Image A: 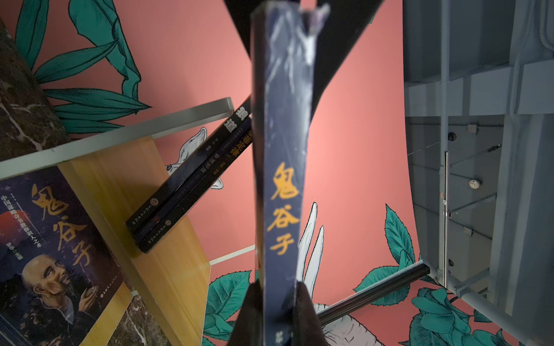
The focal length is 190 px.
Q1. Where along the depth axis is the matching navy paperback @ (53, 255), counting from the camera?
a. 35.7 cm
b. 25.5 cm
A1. b.

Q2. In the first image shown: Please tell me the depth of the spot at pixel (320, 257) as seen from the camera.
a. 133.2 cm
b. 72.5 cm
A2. b.

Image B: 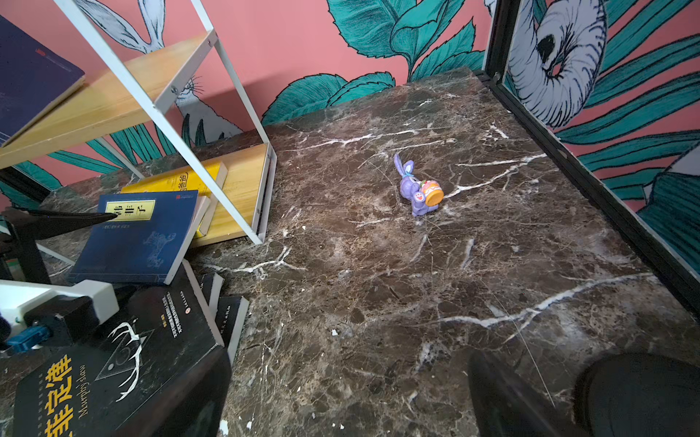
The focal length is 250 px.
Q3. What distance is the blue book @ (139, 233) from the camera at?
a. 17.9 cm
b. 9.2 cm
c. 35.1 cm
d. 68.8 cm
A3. c.

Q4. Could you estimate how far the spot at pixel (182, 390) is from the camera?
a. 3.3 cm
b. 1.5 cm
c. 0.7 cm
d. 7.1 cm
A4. d.

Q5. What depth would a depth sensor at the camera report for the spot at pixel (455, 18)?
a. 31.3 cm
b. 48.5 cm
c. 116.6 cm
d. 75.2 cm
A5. b.

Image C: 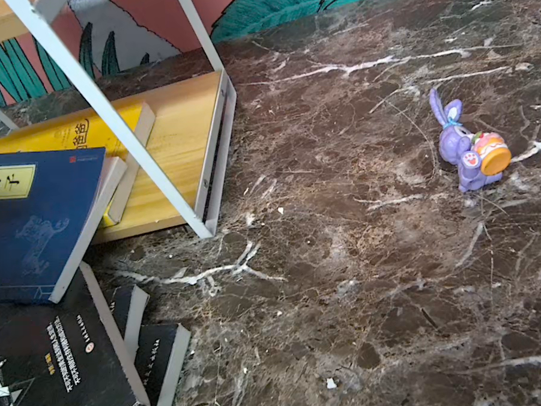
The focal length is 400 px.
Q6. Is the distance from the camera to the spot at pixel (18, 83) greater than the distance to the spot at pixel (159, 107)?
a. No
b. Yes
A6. b.

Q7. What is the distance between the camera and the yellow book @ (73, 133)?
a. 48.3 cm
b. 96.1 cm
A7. a.

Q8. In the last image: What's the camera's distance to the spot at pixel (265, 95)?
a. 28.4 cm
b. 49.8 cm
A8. b.

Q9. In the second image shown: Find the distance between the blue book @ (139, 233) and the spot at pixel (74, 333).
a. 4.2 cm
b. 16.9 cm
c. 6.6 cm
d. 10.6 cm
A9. b.

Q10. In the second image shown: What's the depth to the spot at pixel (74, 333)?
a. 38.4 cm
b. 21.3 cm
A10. b.

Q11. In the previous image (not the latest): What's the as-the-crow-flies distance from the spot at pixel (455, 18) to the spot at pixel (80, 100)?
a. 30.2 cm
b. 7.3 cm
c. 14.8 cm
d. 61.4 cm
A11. d.

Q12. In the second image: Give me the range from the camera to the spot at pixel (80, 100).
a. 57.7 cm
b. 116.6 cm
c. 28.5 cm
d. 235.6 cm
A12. c.

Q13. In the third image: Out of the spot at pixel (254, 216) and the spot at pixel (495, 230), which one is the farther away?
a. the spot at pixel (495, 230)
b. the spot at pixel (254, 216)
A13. b.

